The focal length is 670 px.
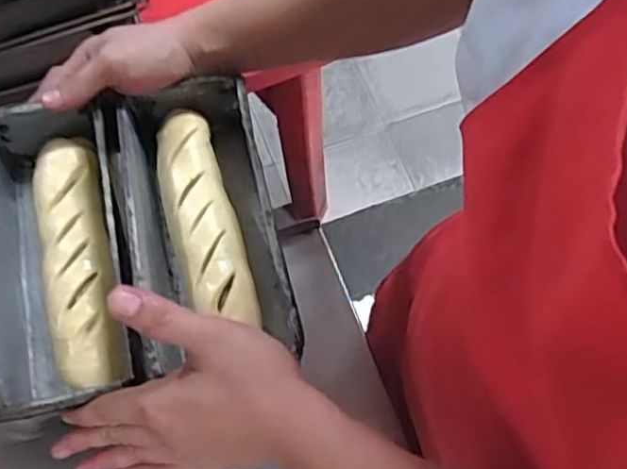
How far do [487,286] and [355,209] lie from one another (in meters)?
1.27

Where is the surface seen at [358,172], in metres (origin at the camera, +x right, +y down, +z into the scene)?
(0.108, -0.152, 1.635)

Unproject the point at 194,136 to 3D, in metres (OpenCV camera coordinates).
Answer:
(-0.096, -0.079, 0.532)

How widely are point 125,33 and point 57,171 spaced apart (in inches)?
4.76

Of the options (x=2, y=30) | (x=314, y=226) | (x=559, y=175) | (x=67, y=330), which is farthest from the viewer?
(x=2, y=30)

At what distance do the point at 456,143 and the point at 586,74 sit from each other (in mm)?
1434

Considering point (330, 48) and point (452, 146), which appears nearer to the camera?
point (330, 48)

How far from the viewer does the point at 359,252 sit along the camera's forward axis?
4.939 ft

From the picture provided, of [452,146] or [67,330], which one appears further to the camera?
[452,146]

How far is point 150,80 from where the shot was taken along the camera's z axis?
0.51 metres

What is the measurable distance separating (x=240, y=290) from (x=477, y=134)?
223 mm

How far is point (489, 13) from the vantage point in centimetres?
31.7

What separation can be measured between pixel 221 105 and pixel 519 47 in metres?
0.31

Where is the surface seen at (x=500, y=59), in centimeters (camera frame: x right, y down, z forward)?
(8.6, -8.0, 31.3)

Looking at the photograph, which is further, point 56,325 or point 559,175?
point 56,325

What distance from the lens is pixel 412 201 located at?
161.0 cm

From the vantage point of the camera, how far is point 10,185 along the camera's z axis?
0.56 meters

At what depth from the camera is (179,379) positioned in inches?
14.97

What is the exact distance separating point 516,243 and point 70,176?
1.201 ft

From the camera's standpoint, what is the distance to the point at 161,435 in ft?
1.29

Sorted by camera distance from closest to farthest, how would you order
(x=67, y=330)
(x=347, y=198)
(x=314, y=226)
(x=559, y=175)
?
(x=559, y=175), (x=67, y=330), (x=314, y=226), (x=347, y=198)

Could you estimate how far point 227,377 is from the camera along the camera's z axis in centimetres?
36.7

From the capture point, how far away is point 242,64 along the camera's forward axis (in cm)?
52.4
